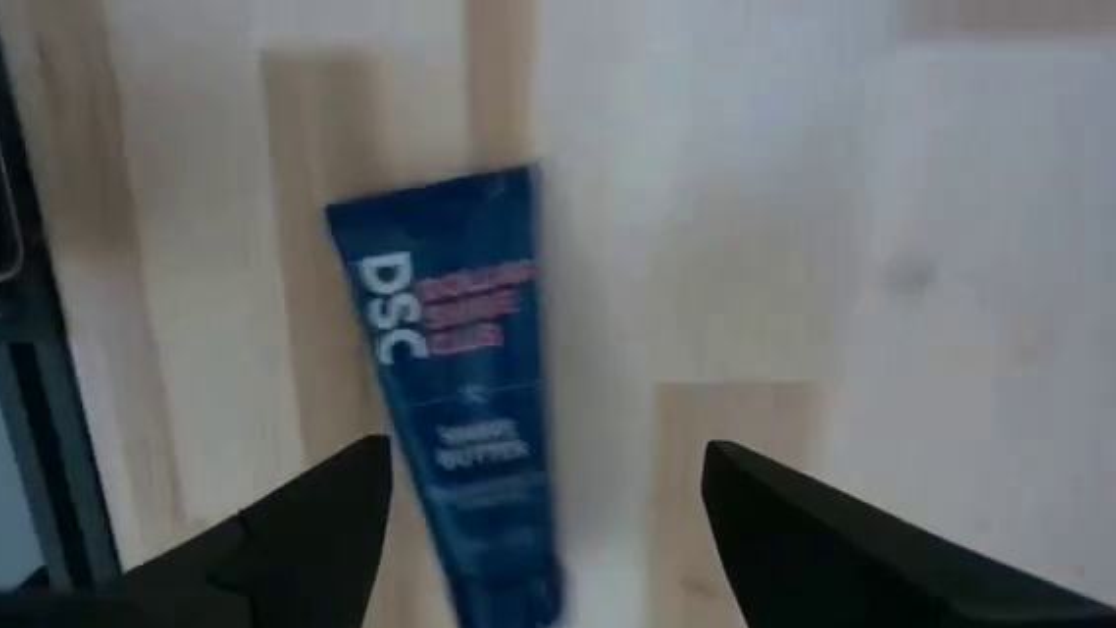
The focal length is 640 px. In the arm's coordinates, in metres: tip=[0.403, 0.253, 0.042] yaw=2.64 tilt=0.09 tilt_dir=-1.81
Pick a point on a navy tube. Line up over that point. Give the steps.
Navy tube: pixel (452, 409)
Where the gripper would land: (542, 410)
Offset right in the picture ≈ -0.018 m
Offset up in the picture ≈ 0.000 m
Picture right, in the arm's axes = (cos(yaw), sin(yaw)) = (cos(2.64), sin(2.64)) = (-0.877, 0.481)
Picture up, in the arm's axes = (-sin(yaw), cos(yaw)) = (-0.481, -0.877)
Move = offset right × picture right + offset up × picture up = -0.018 × (-0.877, 0.481) + 0.000 × (-0.481, -0.877) = (0.016, -0.009) m
Target = tip + move = (0.403, 0.253) + (0.016, -0.009) = (0.419, 0.244) m
Distance to move = √(0.016² + (-0.009)²) = 0.018 m
Lined up to begin with (within 0.02 m)? 0.018 < 0.02, so yes
